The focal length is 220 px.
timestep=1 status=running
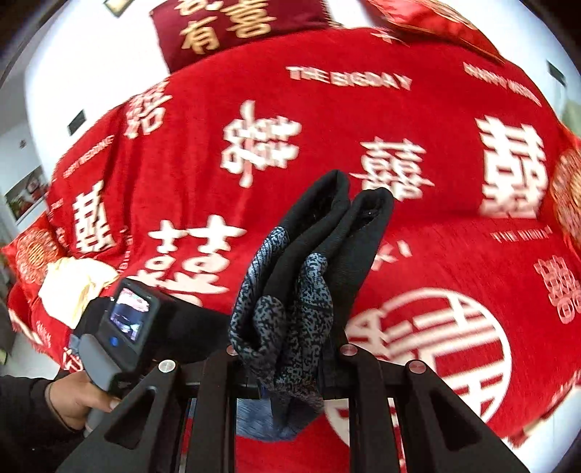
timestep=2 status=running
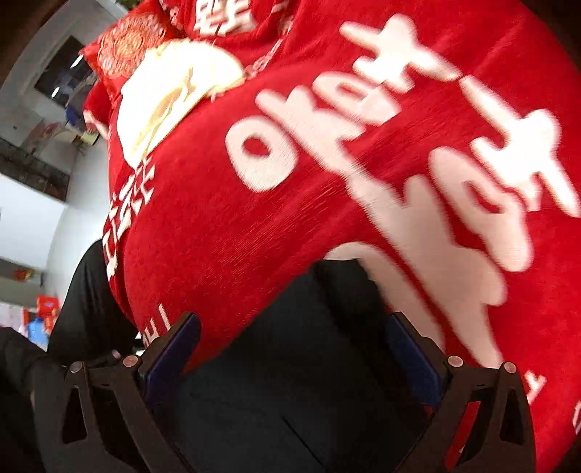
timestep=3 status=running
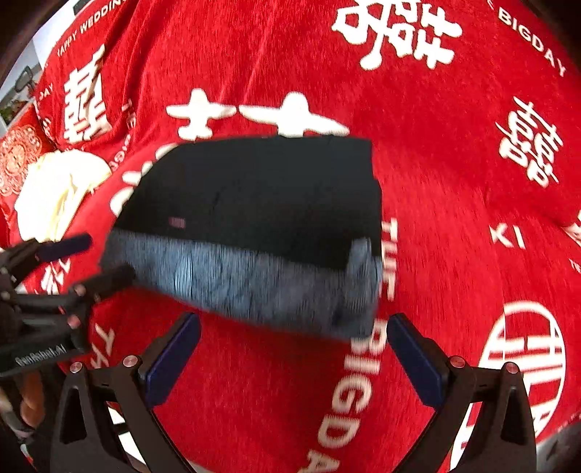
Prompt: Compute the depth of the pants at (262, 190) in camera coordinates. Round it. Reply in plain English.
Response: The distance from the camera to the pants at (262, 190) is 19 centimetres.

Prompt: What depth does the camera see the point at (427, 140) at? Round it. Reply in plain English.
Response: The distance between the lens and the point at (427, 140) is 28 centimetres.

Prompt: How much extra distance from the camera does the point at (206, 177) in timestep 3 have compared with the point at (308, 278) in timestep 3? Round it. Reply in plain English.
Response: Behind the point at (308, 278) in timestep 3, at a greater camera distance, sits the point at (206, 177) in timestep 3, by 6 centimetres.

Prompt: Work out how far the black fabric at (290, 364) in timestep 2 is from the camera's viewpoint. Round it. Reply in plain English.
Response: The distance from the camera to the black fabric at (290, 364) in timestep 2 is 12 centimetres.

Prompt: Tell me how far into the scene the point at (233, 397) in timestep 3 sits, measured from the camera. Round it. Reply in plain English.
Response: The distance from the camera to the point at (233, 397) in timestep 3 is 16 centimetres.

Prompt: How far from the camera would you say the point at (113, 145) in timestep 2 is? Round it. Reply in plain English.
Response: Measured from the camera, the point at (113, 145) in timestep 2 is 38 centimetres away.

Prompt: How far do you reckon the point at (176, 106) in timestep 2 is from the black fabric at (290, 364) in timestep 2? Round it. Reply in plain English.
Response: The direct distance between the point at (176, 106) in timestep 2 and the black fabric at (290, 364) in timestep 2 works out to 45 centimetres.

